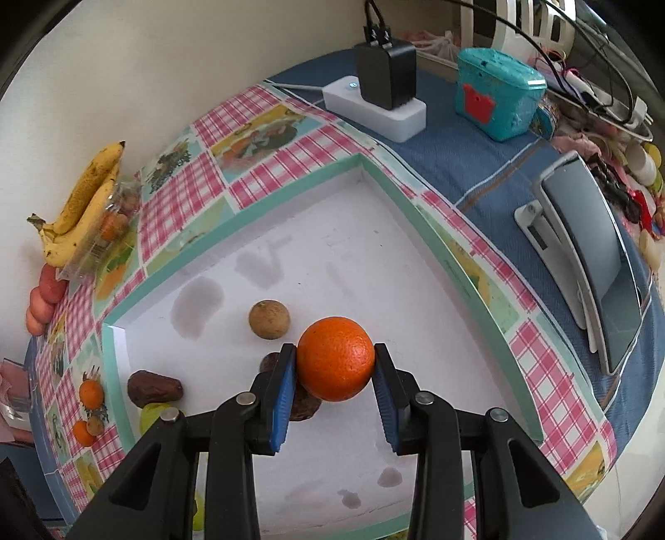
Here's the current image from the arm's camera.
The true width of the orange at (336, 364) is 3.1 cm.
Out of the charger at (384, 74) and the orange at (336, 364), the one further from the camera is the charger.
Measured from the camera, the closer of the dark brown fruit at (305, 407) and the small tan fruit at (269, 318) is the dark brown fruit.
